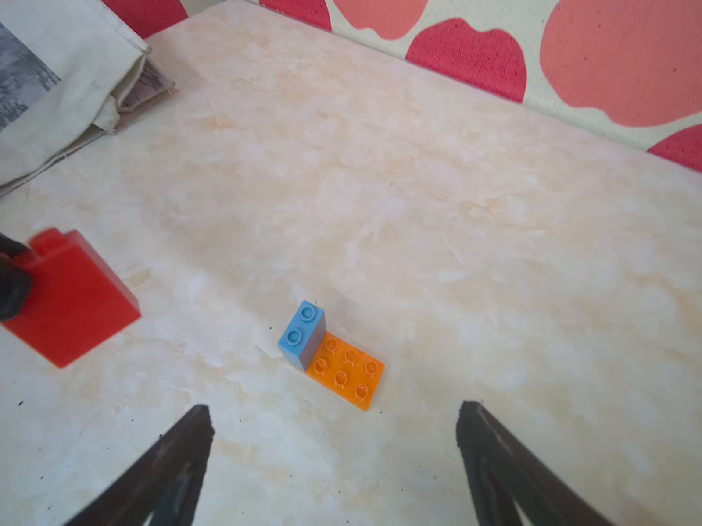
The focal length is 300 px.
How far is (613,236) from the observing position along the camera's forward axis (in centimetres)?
29.8

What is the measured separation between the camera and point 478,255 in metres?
0.280

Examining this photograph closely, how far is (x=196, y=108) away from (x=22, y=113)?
0.177 metres

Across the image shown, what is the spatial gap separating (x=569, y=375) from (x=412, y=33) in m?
0.440

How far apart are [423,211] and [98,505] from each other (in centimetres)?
29.1

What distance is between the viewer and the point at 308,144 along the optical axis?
1.144 feet

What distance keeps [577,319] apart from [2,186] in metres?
0.568

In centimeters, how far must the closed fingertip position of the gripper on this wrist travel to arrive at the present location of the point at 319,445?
12.4

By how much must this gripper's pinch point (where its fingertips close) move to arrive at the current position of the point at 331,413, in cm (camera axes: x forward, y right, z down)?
(11.3, -0.8, 5.1)

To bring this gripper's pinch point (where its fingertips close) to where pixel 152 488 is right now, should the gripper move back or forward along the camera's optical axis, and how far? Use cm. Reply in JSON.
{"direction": "back", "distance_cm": 2.8}

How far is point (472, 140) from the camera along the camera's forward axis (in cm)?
36.2

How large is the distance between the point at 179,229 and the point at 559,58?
1.532 feet

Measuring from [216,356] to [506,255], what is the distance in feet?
0.867

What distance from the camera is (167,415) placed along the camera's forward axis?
202mm

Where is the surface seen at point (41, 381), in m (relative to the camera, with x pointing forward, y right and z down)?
(0.208, -0.232, 0.083)

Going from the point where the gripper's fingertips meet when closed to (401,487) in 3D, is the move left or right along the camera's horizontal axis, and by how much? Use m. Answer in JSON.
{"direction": "right", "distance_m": 0.037}

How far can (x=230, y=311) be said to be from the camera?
242 millimetres

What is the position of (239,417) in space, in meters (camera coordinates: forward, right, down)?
(0.205, -0.079, 0.101)

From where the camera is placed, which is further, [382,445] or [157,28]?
[157,28]

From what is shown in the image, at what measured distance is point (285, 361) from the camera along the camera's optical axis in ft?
0.738

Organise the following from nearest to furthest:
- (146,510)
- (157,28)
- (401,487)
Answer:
(146,510) → (401,487) → (157,28)

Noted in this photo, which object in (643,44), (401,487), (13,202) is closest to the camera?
(401,487)

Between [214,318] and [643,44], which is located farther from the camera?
[643,44]

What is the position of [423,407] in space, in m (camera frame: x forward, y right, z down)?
(0.215, 0.050, 0.095)

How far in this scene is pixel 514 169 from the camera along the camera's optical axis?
1.112 feet

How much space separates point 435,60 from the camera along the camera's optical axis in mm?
431

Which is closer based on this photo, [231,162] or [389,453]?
[389,453]
